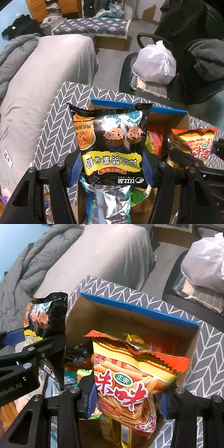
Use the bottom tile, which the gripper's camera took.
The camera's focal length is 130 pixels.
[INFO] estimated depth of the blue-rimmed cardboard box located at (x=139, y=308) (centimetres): 18.6
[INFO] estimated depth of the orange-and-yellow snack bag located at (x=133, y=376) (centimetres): 7.9
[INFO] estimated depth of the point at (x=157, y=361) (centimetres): 8.0
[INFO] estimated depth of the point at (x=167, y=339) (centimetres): 24.0
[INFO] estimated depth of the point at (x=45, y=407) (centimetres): 6.7
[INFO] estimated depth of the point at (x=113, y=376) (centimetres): 8.3
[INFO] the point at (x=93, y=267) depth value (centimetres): 76.9
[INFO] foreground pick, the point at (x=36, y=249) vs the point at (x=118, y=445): point at (x=118, y=445)
